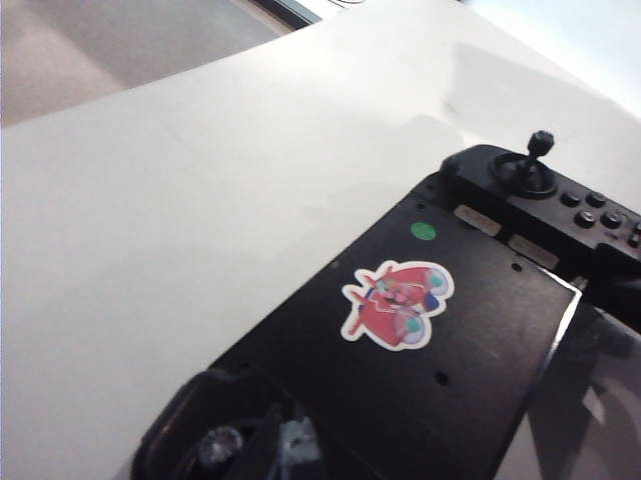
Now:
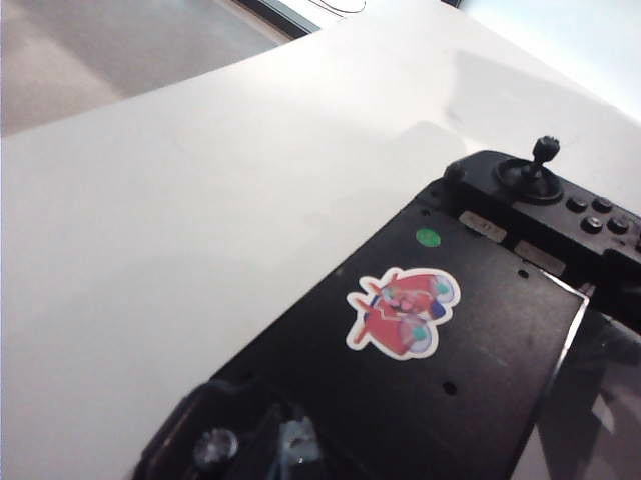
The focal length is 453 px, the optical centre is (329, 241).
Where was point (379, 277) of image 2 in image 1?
[374, 270]
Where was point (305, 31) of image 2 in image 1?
[307, 22]
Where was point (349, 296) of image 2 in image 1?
[344, 288]
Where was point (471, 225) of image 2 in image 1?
[465, 219]
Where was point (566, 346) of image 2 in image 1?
[557, 338]
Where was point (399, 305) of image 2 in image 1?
[393, 297]
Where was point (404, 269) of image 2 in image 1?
[398, 262]
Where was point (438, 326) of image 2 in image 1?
[431, 318]
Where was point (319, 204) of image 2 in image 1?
[317, 197]
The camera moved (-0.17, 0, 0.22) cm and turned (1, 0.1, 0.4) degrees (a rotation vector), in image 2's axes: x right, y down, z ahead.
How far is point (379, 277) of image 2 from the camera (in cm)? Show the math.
In image 1: (374, 270)
Lens distortion: small
Corrected for the turn = (374, 270) rotated by (-1, -0.1, -0.4) degrees = (373, 278)
Shift in x = 373 - 379 = -6 px, too small to triangulate
Depth ≈ 16.4 cm
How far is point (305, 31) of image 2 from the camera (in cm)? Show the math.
In image 1: (307, 22)
Lens distortion: small
Corrected for the turn = (307, 22) rotated by (-1, -0.1, -0.4) degrees = (305, 32)
Shift in y = 32 - 31 = 1 px, too small to triangulate
Depth ≈ 167.6 cm
